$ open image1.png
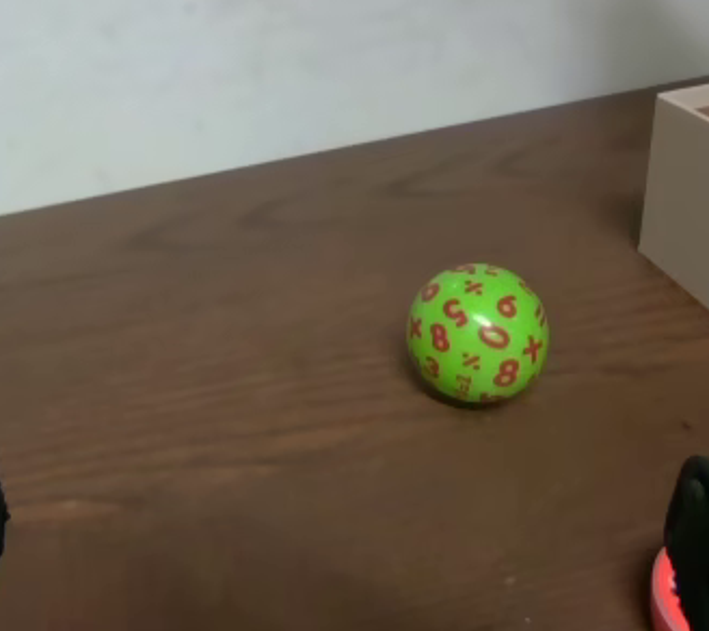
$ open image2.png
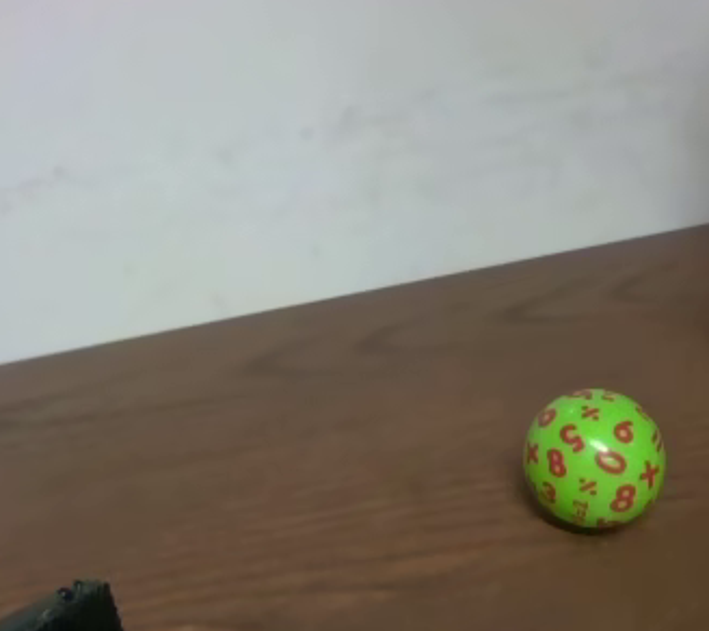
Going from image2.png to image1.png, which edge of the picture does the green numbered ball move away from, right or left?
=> right
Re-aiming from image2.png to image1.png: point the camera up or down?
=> down
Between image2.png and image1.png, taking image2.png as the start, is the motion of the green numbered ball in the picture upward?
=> yes
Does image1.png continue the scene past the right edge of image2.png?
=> yes
